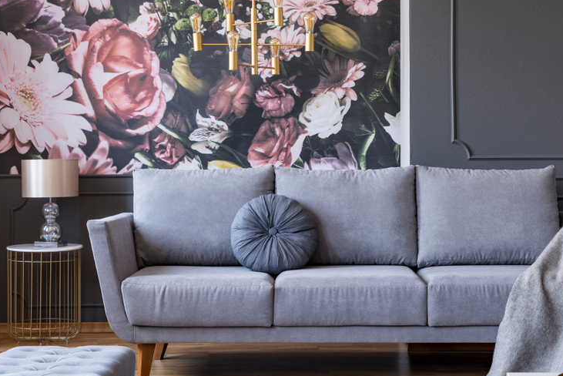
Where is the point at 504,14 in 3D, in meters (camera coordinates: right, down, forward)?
(1.26, -0.98, 3.45)

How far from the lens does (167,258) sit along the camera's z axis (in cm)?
320

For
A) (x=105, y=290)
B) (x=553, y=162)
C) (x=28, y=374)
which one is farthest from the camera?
(x=553, y=162)

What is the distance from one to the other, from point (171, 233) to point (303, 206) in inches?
26.7

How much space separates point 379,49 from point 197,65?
1097 millimetres

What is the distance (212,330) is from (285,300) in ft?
1.12

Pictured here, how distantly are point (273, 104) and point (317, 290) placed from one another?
1.41 metres

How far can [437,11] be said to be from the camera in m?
3.47

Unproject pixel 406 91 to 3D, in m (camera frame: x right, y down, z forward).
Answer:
(0.72, -0.56, 3.57)

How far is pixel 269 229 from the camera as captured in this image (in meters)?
3.04

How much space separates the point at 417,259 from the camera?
3142mm

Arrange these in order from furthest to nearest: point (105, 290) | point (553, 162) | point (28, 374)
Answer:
1. point (553, 162)
2. point (105, 290)
3. point (28, 374)

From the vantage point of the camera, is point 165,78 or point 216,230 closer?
point 216,230

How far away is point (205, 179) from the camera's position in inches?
129

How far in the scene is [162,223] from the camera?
3200 millimetres

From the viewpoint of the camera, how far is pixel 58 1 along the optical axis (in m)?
3.77

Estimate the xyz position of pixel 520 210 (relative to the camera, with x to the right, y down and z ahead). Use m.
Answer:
(1.20, 0.11, 3.08)

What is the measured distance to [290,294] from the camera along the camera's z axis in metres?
2.73

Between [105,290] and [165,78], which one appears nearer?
[105,290]

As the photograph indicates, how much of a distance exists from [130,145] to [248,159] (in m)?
0.71

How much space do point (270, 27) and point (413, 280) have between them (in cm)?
182

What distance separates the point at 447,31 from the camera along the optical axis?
348cm
